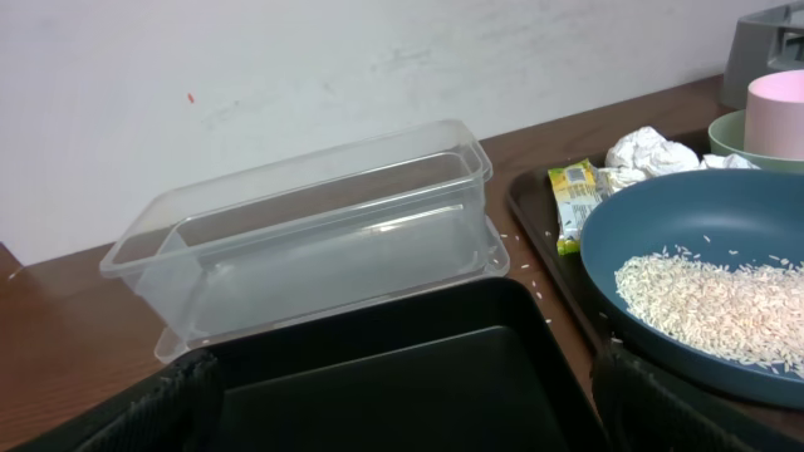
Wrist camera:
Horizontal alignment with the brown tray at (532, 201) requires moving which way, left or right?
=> right
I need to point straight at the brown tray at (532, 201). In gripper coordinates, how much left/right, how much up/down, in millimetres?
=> 139 mm right; 100 mm down
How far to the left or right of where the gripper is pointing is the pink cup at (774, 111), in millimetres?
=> 293 mm right
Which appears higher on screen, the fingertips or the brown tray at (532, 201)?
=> the brown tray at (532, 201)
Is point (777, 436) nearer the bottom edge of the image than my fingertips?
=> yes
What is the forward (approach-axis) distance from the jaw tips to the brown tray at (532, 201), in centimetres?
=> 34.5 cm
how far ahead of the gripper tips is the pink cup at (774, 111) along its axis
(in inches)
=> 10.2 in
